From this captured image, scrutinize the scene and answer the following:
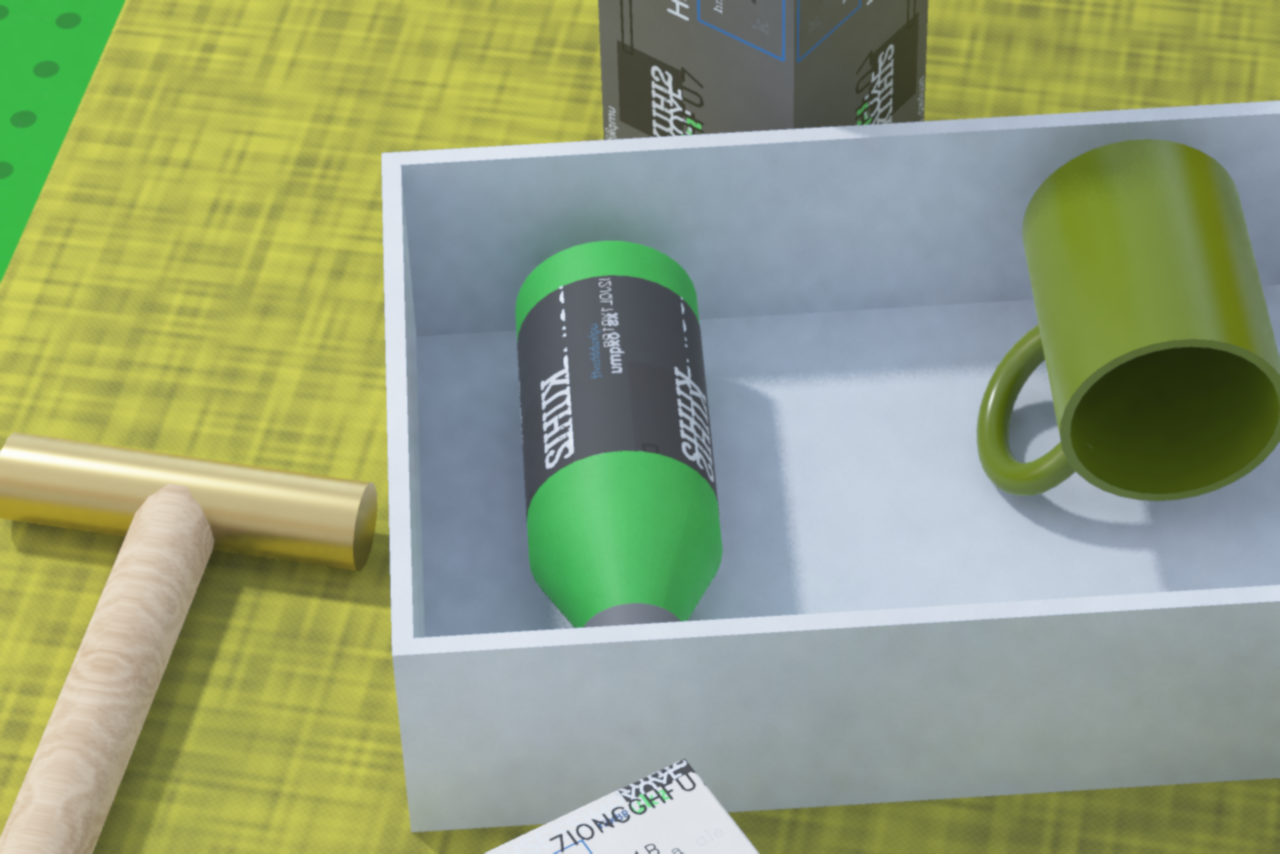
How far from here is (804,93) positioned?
3.883 feet

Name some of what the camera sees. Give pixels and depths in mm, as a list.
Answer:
- mug [1124, 295]: 1113 mm

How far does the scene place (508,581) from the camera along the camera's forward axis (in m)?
1.151

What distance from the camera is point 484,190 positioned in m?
1.182

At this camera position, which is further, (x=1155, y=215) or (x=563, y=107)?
(x=563, y=107)

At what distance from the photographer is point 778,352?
1.215 meters

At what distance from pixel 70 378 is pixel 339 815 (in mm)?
198

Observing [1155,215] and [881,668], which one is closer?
[881,668]

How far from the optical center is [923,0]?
1.222 metres

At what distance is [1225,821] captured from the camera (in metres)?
1.086

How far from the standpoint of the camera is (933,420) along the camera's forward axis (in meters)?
1.193

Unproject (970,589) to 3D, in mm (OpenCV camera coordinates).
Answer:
(97, 48, 1145)

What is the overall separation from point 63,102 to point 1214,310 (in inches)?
63.90

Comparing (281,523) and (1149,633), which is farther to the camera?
(281,523)

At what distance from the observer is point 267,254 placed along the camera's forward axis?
125.7 cm

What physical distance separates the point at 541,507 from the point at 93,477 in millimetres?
140

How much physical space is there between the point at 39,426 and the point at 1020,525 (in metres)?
0.302

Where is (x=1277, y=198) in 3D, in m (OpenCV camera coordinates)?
(0.196, -0.070, 1.204)
